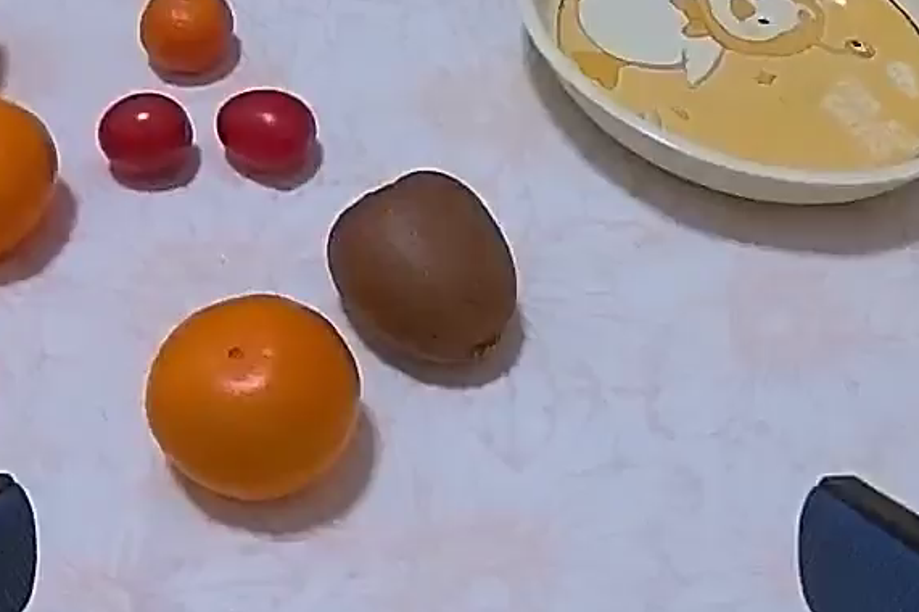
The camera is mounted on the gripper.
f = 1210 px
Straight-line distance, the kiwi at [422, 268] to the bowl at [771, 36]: 21.2 centimetres.
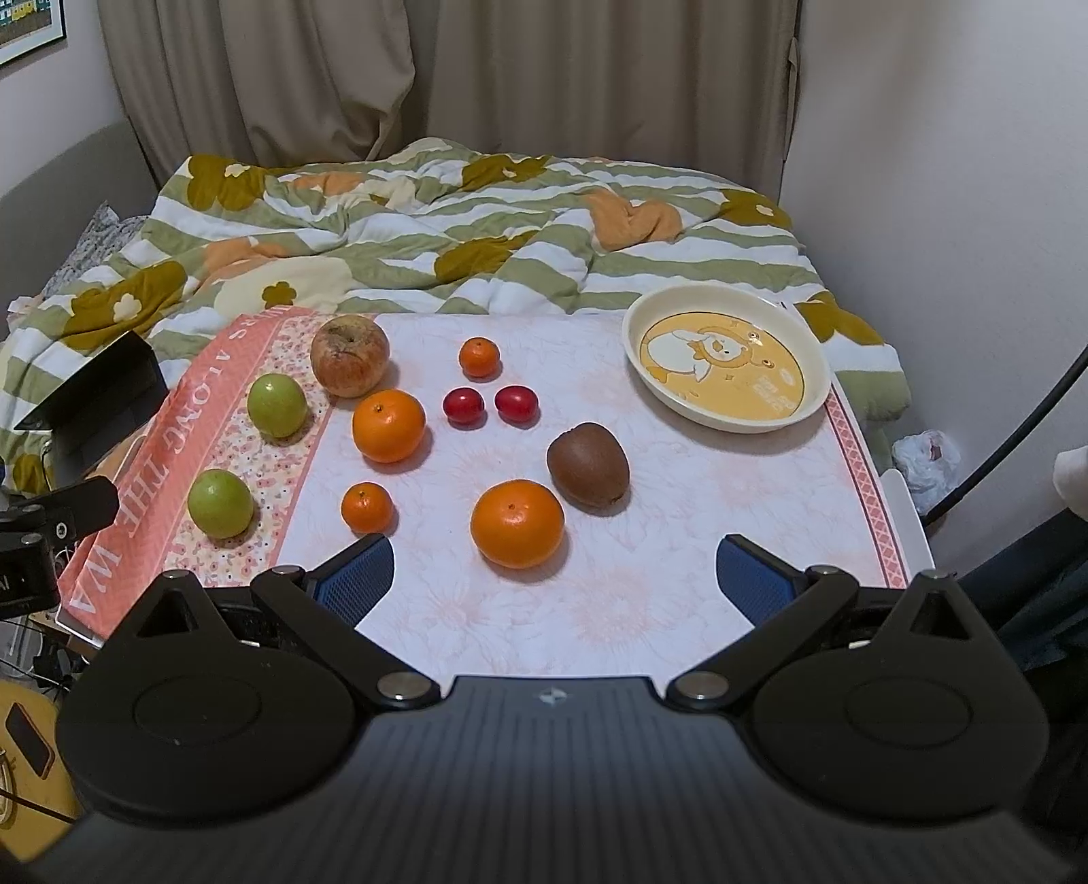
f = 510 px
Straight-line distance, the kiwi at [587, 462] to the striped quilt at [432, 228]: 80.1 centimetres.
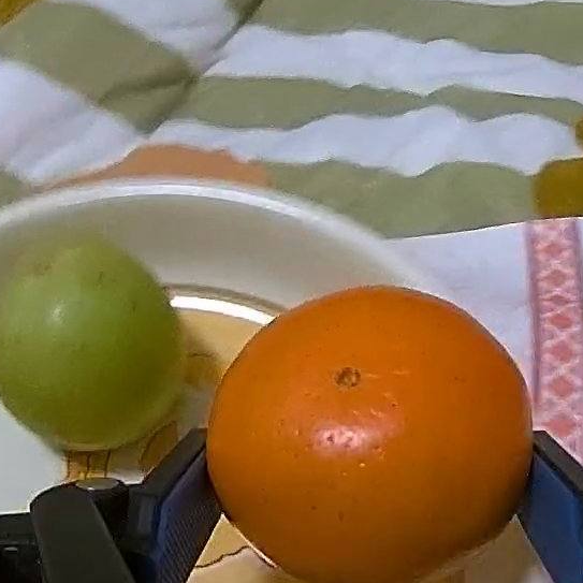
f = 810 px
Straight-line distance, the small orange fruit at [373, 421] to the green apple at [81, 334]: 9.2 centimetres.
